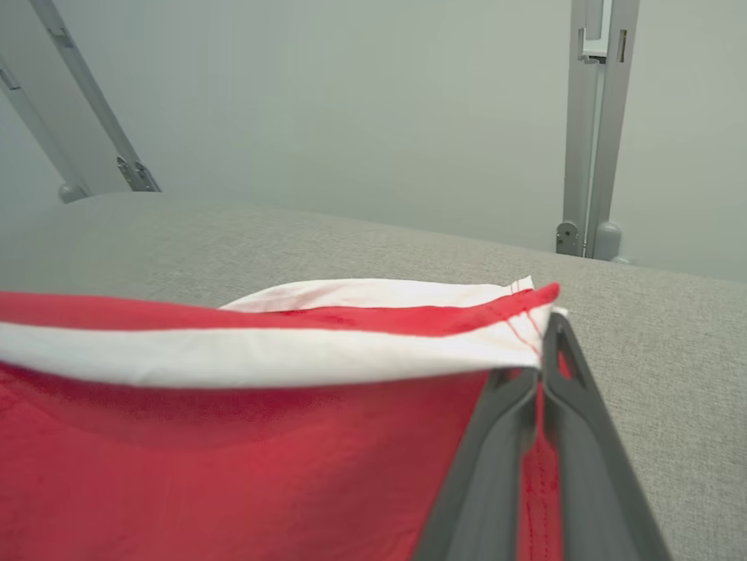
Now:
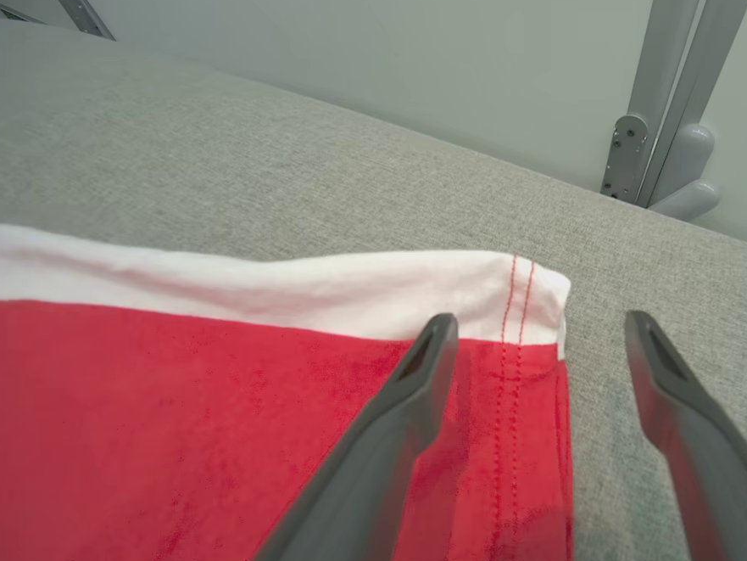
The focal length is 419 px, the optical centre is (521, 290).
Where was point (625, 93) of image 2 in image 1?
[558, 209]
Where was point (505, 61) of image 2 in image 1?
[481, 199]
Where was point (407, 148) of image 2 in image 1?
[443, 236]
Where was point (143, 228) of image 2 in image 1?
[328, 272]
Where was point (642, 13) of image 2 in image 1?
[560, 163]
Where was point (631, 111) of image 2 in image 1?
[565, 220]
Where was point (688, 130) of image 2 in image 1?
[603, 226]
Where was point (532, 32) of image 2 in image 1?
[496, 180]
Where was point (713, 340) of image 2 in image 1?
[598, 289]
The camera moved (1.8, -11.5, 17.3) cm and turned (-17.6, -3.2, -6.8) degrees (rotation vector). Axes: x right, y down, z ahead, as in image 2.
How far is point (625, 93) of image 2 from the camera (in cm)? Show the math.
In image 1: (558, 209)
Lens distortion: small
Corrected for the turn = (558, 209) rotated by (17.6, 3.2, 6.8) degrees = (606, 69)
Disparity in y = 69 − 93 = -24 px
Pixels from centre = 69 − 290 = -221 px
Depth = (focal length × move down − pixels from centre × move ahead) ÷ disparity = (419 × (-11.5) − (-221) × 17.3) ÷ (-24) = (-4818.5 − (-3823.3)) ÷ (-24) = -995.2 ÷ (-24) = 41.5 cm
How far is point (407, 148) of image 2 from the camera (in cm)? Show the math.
In image 1: (443, 236)
Lens distortion: small
Corrected for the turn = (443, 236) rotated by (17.6, 3.2, 6.8) degrees = (476, 88)
Disparity in x = 476 − 407 = 69 px
Pixels from centre = 476 − 521 = -45 px
Depth = (focal length × move right − pixels from centre × move ahead) ÷ disparity = (419 × 1.8 − (-45) × 17.3) ÷ 69 = (754.2 − (-778.5)) ÷ 69 = 1532.7 ÷ 69 = 22.2 cm
